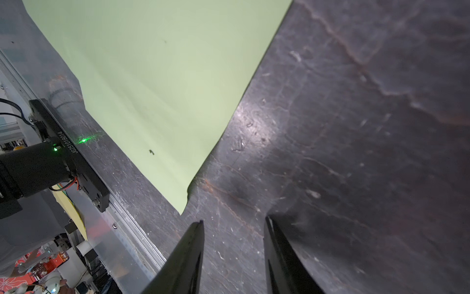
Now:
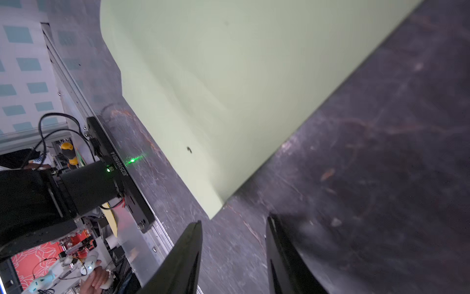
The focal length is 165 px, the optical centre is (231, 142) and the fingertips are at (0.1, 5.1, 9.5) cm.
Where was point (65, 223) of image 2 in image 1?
[7, 202]
